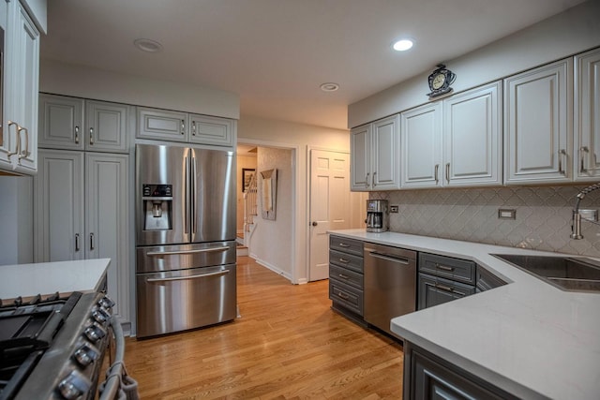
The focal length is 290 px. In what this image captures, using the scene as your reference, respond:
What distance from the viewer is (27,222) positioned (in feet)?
7.66

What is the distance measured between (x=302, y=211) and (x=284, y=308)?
1484mm

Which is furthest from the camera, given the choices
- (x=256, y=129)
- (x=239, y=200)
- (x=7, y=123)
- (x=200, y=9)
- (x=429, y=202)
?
(x=239, y=200)

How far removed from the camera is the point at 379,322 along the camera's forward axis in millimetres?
2719

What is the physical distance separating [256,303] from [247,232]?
3508mm

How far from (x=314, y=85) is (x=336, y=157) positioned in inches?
70.9

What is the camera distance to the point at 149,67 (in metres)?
2.61

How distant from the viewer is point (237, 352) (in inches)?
95.8

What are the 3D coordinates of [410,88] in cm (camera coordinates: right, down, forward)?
(107, -109, 285)

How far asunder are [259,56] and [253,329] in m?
2.50

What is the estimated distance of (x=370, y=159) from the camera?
3.30 m

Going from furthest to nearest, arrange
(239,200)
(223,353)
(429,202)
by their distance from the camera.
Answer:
(239,200) > (429,202) > (223,353)

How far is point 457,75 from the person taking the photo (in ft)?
7.98

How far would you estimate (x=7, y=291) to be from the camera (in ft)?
4.34

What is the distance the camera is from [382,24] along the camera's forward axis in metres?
1.97

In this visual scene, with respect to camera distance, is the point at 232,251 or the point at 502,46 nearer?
the point at 502,46

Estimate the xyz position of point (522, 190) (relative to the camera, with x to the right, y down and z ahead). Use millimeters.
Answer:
(1726, -73, 2271)

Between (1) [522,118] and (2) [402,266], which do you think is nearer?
(1) [522,118]

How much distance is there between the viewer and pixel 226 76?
2.80m

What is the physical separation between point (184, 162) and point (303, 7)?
5.50 ft

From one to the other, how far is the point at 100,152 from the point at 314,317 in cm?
264

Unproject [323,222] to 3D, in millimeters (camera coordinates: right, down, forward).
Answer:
(372, 350, 4559)

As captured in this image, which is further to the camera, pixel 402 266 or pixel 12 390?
pixel 402 266
